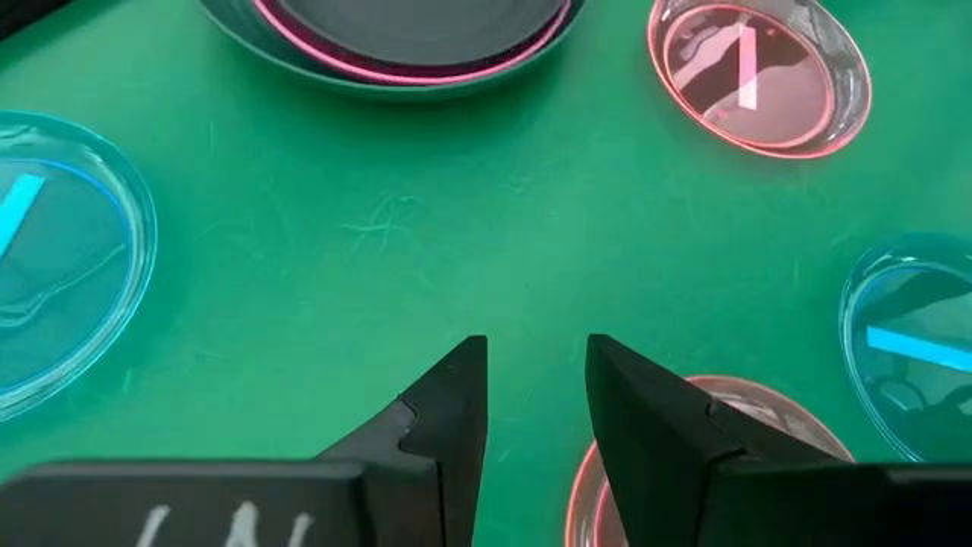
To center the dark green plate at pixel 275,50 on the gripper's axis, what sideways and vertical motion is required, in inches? 4.8 inches to the left, 3.2 inches up
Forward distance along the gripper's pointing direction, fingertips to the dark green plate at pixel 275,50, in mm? 182 millimetres
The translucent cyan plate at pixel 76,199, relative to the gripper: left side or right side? left
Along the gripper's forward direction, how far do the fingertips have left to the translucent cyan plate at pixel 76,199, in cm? 14.4 centimetres
